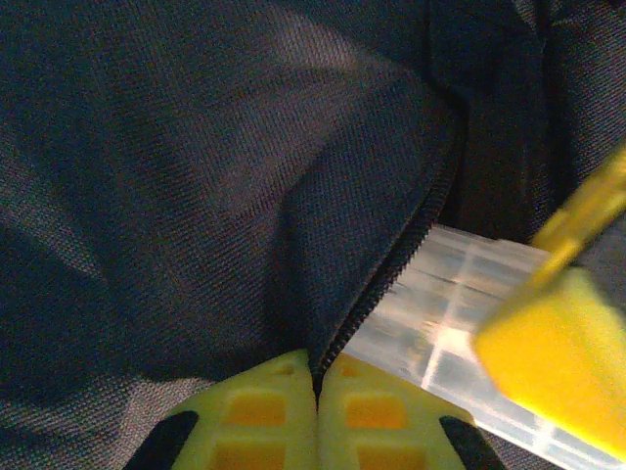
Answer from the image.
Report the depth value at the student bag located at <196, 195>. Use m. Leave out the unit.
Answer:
0.096
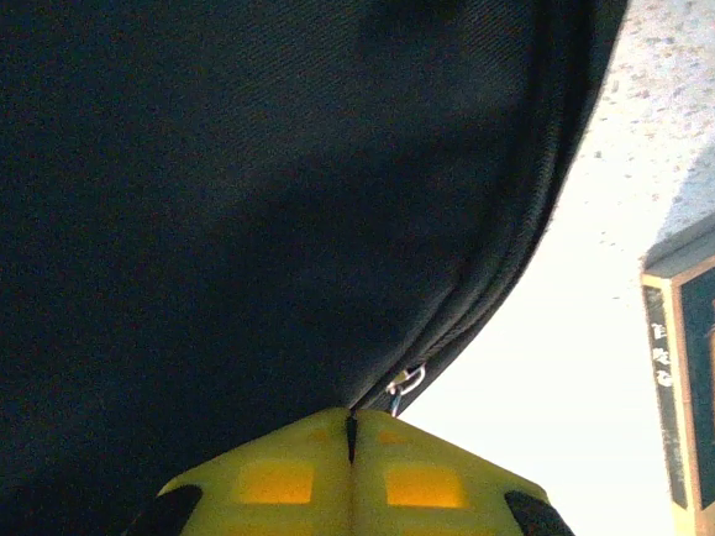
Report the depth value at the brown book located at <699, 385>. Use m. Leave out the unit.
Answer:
0.241
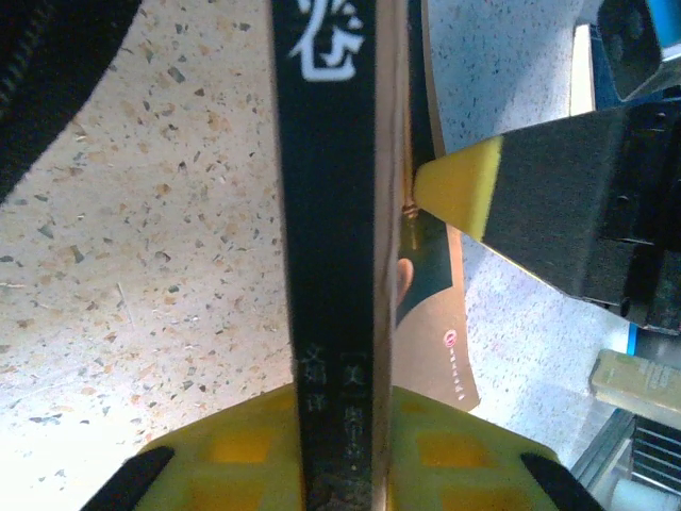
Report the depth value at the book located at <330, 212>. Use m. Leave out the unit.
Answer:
0.049
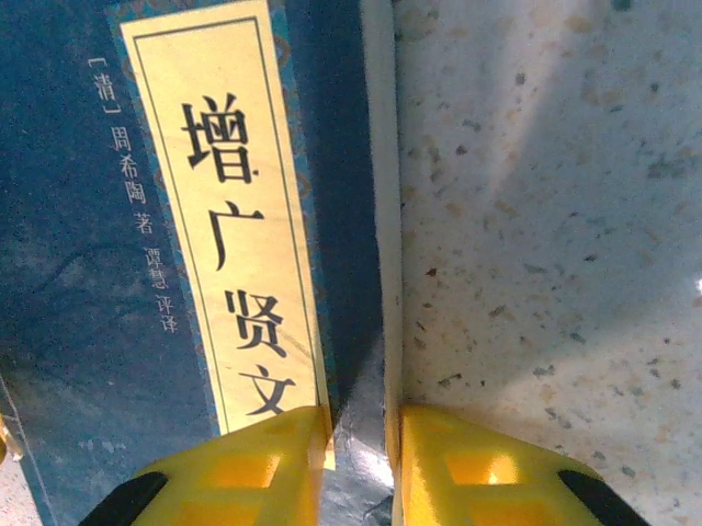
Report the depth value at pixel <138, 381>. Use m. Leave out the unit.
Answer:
0.107
